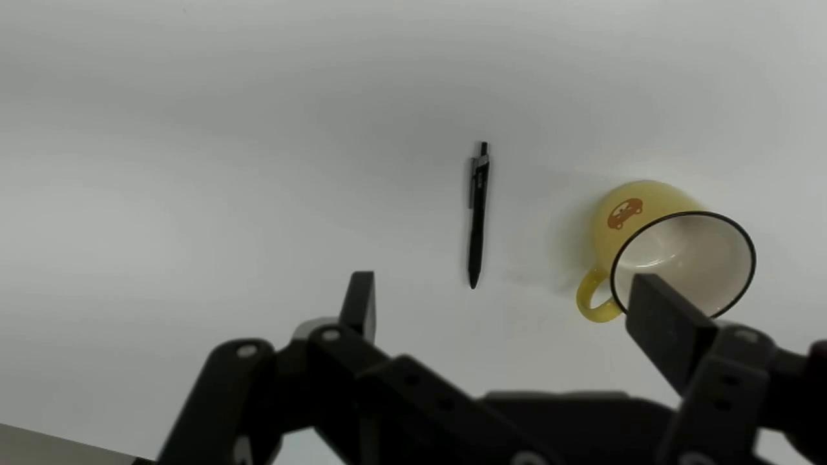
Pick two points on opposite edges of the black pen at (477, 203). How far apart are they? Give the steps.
Actual span: about 13.9 cm
Endpoints: (472, 288), (482, 142)
Span in the image = sqrt((482 - 472)^2 + (288 - 142)^2) = 146 px
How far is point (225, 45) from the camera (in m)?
0.384
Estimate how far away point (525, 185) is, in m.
0.412
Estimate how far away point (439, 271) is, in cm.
45.7
